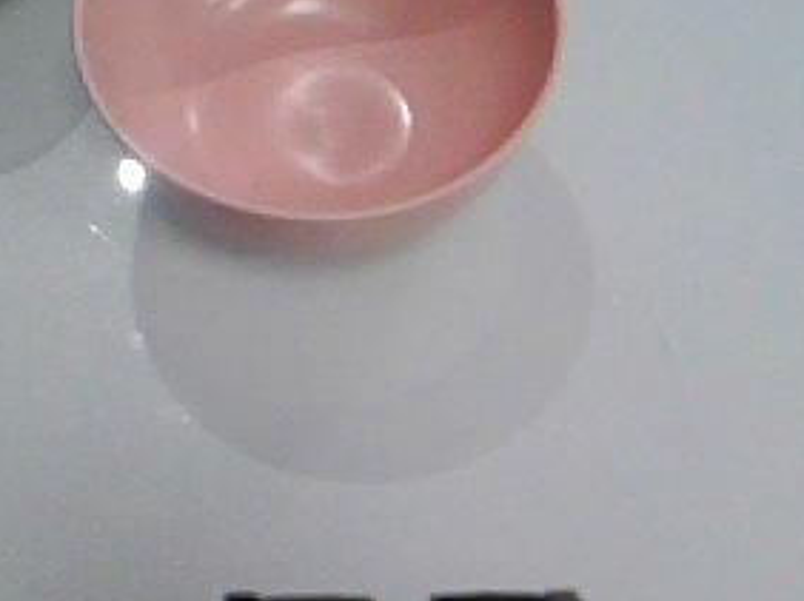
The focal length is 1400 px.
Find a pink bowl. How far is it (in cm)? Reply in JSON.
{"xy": [317, 21], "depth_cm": 42.9}
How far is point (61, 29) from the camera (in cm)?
45.2
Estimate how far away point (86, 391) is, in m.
0.397
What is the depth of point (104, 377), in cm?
39.9
